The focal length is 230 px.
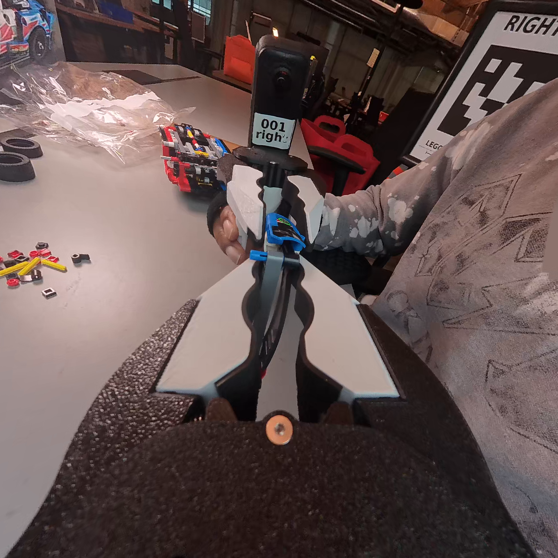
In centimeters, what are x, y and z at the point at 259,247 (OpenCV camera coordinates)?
(-1.1, -1.8, 13.8)

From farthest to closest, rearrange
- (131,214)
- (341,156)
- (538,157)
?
1. (341,156)
2. (131,214)
3. (538,157)

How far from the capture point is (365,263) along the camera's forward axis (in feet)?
1.345

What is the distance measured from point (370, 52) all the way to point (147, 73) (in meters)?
5.897

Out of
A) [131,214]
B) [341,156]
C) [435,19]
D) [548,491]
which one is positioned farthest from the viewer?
[435,19]

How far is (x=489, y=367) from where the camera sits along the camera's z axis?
0.178m

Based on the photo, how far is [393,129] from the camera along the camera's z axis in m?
1.084

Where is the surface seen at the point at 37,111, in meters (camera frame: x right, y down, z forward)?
(-0.435, -0.302, 0.422)

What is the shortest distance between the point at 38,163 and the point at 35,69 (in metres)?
0.227

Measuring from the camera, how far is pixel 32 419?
159 mm

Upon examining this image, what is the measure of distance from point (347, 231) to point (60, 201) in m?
0.410

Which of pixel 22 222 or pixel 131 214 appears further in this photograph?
pixel 131 214

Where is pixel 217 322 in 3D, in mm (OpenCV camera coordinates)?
(-22, 16, 85)

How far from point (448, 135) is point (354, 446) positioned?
0.720m

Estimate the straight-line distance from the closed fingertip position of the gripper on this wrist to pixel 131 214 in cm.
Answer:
29.8

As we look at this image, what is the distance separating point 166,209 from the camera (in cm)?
37.7

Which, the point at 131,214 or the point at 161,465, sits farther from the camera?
the point at 131,214

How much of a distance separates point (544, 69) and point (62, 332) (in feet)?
2.667

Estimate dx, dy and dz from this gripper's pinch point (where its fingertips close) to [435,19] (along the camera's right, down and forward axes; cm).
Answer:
(286.2, -473.4, 412.9)

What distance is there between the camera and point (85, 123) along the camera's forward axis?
419 mm

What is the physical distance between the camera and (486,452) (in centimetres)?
17.2

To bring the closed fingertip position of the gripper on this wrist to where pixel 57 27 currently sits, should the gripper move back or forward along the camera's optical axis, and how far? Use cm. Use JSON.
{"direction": "forward", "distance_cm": 29.7}

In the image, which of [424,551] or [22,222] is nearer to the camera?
[424,551]

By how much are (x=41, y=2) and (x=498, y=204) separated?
30.65 inches

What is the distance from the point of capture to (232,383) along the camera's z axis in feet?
0.221

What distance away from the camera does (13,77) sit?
0.415 metres

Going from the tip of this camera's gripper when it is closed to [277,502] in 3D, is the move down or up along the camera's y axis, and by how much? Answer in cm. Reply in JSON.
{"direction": "down", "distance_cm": 5.4}
